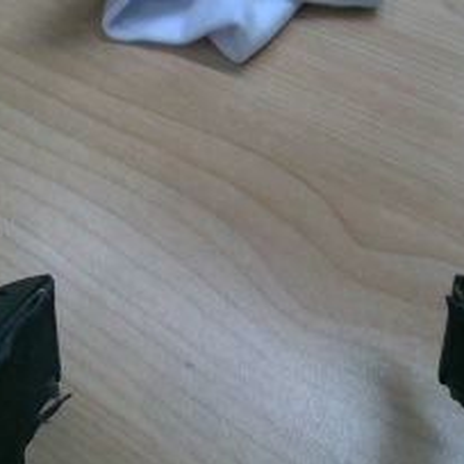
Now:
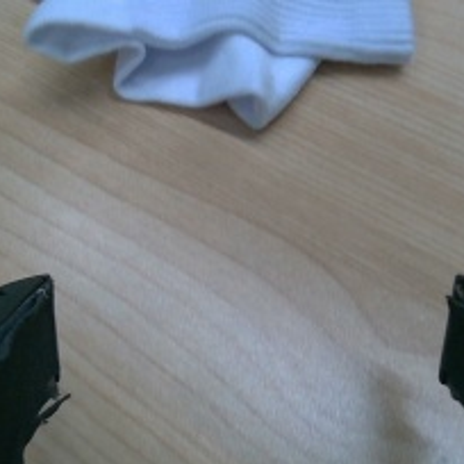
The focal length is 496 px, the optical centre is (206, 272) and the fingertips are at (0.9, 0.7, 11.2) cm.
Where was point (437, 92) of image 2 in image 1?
[410, 32]
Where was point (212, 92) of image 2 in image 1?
[196, 27]
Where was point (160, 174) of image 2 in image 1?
[145, 103]
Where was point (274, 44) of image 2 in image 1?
out of view
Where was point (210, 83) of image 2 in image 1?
[194, 19]
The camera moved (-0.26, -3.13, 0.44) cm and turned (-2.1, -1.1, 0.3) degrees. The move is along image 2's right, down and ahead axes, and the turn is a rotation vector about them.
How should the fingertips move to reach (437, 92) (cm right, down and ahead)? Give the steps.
In image 1: (410, 32)
Lens distortion: small
Corrected for the turn = (410, 32) rotated by (2.1, 1.1, -0.3) degrees = (424, 6)
Shift in y = 6 - 92 = -86 px
Pixels from centre = 6 - 272 = -266 px
Depth = (focal length * move down - pixels from centre * move ahead) / shift = (496 * (-3.13) - (-266) * 0.44) / (-86) = (-1552.48 - (-117.04)) / (-86) = -1435.44 / (-86) = 16.7 cm
Right of the camera = (x - centre x) * depth / focal length = (437 - 206) * 16.7 / 496 = 7.8 cm
Down from the camera = (y - centre y) * depth / focal length = (92 - 272) * 16.7 / 496 = -6.1 cm
From the fingertips = (right, down, depth) - fingertips = (7.8, -6.1, 16.7) - (0.9, 0.7, 11.2) = (6.9, -6.8, 5.5) cm
Is that point where the fingertips would close? no
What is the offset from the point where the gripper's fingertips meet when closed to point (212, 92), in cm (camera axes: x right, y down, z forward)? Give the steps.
In image 1: (196, 27)
Lens distortion: small
Corrected for the turn = (196, 27) rotated by (2.1, 1.1, -0.3) degrees = (204, 4)
Shift in y = 4 - 92 = -88 px
Pixels from centre = 4 - 272 = -268 px
Depth = (focal length * move down - pixels from centre * move ahead) / shift = (496 * (-3.13) - (-268) * 0.44) / (-88) = (-1552.48 - (-117.92)) / (-88) = -1434.56 / (-88) = 16.3 cm
Right of the camera = (x - centre x) * depth / focal length = (212 - 206) * 16.3 / 496 = 0.2 cm
Down from the camera = (y - centre y) * depth / focal length = (92 - 272) * 16.3 / 496 = -5.9 cm
From the fingertips = (right, down, depth) - fingertips = (0.2, -5.9, 16.3) - (0.9, 0.7, 11.2) = (-0.7, -6.6, 5.1) cm
Is that point where the fingertips would close? no
